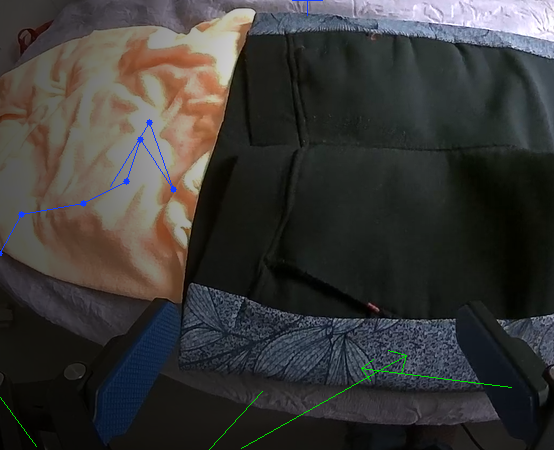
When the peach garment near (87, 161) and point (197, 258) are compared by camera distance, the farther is the peach garment near (87, 161).
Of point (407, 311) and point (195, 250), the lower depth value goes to point (407, 311).
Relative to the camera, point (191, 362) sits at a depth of 22.7 cm.
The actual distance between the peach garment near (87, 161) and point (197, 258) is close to 19.4 cm.
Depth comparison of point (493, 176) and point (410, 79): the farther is point (410, 79).
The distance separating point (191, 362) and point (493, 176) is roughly 27.3 cm.
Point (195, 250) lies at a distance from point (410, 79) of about 24.7 cm.
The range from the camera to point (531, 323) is 18.4 cm.
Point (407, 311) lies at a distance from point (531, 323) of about 10.1 cm.
